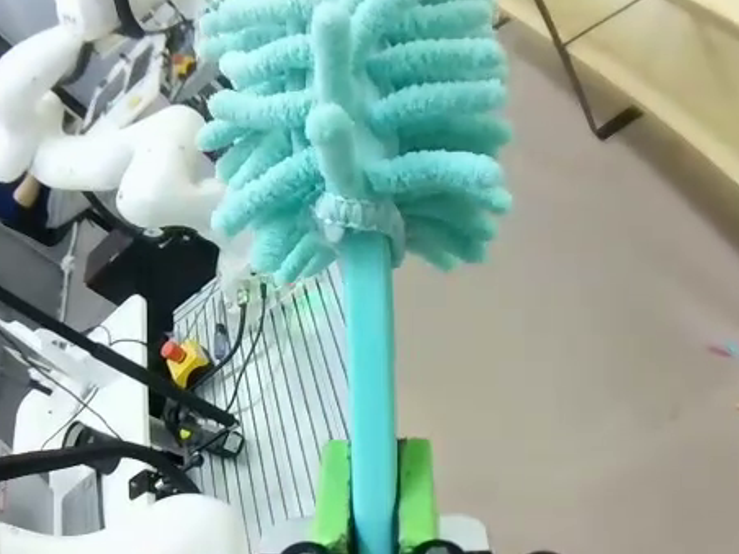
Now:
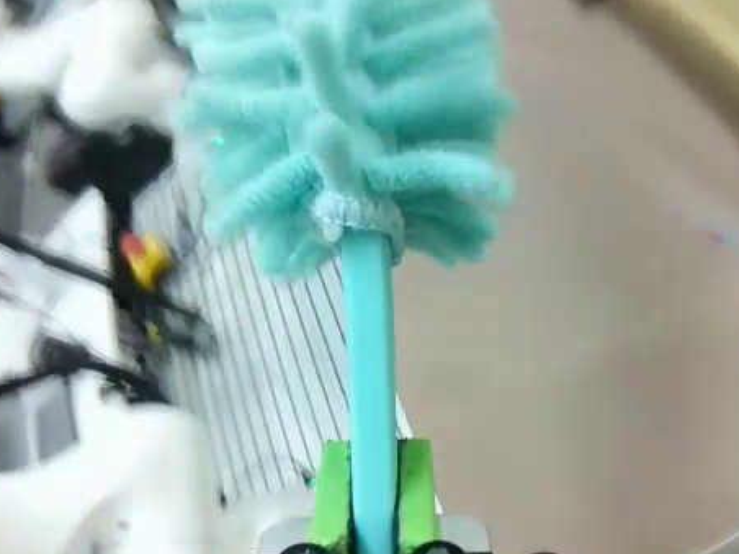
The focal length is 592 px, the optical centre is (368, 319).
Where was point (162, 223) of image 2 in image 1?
[202, 333]
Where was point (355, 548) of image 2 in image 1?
moved
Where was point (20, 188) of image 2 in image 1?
[60, 285]
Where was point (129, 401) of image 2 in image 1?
[159, 495]
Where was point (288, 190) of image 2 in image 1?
moved
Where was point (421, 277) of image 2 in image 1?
[445, 392]
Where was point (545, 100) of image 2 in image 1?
[565, 228]
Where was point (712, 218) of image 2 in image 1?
[717, 333]
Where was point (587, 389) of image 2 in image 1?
[598, 496]
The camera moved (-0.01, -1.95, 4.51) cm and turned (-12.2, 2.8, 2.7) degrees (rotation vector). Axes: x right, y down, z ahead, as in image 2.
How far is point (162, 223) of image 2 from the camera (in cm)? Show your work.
In image 1: (202, 333)
Lens distortion: too large to triangulate
Depth by eye ≈ 120.8 cm
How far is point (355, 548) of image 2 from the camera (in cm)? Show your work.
In image 1: it moved, so can't triangulate
Depth by eye ≈ 12.0 cm
